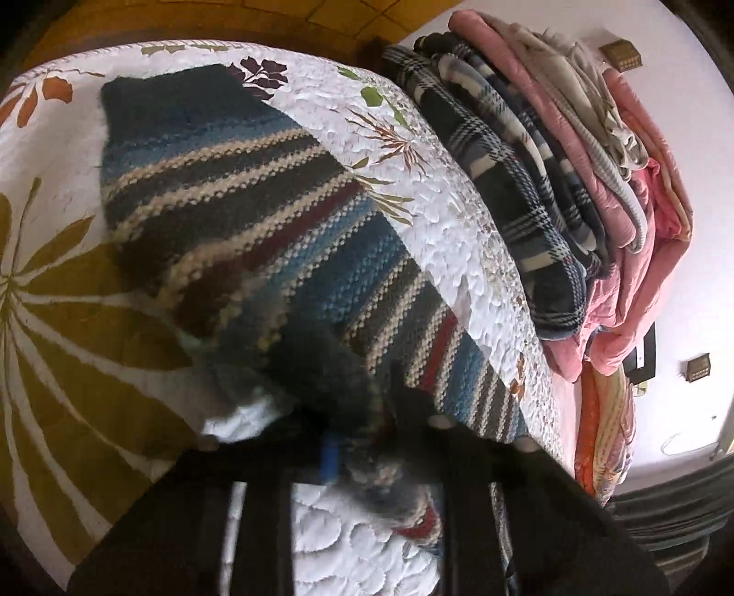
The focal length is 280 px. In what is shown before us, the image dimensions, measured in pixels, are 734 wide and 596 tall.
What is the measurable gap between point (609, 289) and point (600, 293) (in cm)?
2.6

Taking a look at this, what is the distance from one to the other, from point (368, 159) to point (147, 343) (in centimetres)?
17.9

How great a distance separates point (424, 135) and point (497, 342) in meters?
0.25

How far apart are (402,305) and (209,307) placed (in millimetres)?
106

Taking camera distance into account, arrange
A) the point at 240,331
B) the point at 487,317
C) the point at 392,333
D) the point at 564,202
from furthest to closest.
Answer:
the point at 564,202 → the point at 487,317 → the point at 392,333 → the point at 240,331

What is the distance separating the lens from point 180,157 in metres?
0.09

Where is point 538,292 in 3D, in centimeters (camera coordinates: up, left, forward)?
(1.2, -23.8, 34.1)

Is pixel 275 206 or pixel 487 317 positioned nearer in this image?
pixel 275 206

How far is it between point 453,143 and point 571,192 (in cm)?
17.4

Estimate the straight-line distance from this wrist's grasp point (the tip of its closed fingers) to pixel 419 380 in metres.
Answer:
0.04

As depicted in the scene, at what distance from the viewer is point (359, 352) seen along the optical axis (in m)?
0.13

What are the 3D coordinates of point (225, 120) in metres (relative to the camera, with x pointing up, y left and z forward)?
(0.091, 0.072, 0.107)

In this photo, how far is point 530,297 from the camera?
1.160 ft

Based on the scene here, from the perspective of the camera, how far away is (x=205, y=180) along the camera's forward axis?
9.5cm

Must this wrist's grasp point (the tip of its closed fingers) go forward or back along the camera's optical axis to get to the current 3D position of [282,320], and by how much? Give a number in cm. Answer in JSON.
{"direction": "back", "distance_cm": 2.6}

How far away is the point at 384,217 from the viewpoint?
17.4 centimetres

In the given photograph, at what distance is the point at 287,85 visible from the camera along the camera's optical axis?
0.16 m

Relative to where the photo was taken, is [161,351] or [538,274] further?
[538,274]

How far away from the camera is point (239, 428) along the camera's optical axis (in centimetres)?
8.4

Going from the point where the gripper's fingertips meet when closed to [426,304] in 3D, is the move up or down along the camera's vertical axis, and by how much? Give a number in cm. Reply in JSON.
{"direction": "up", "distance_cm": 3.3}

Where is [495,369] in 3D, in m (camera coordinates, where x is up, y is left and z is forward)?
(-0.062, -0.117, 0.234)

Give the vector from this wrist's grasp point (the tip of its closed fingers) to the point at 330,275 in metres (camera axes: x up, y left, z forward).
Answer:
(0.047, 0.017, 0.000)

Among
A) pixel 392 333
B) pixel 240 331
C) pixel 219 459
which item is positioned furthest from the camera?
pixel 392 333

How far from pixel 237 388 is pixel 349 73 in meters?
0.32

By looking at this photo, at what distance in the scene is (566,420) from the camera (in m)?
0.57

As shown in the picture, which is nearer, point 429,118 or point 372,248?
point 372,248

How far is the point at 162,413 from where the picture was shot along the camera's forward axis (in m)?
0.07
